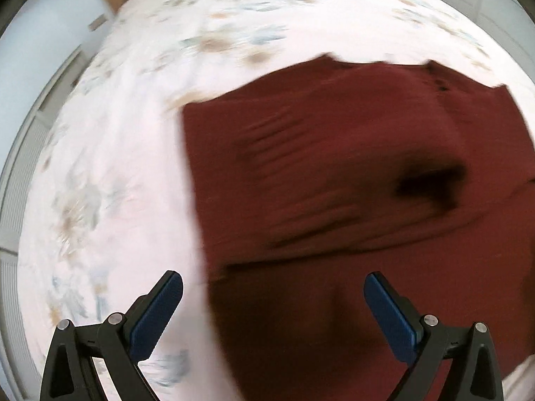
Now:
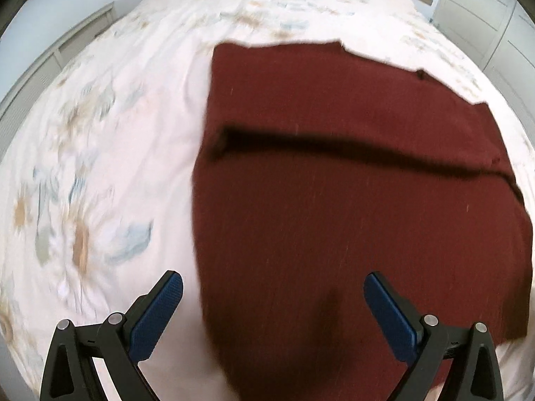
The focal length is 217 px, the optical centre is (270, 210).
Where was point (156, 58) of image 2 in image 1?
[125, 129]
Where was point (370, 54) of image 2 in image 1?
[364, 55]
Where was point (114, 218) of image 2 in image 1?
hidden
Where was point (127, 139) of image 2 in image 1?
[127, 255]
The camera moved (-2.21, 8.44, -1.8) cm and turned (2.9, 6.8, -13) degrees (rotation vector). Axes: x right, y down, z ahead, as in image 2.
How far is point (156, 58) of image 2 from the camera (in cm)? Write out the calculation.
In image 1: (125, 129)
Lens distortion: too large to triangulate
Depth by eye ≈ 23.2 cm
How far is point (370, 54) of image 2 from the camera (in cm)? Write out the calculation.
In image 1: (364, 55)
Lens distortion: too large to triangulate
Depth by eye ≈ 24.2 cm
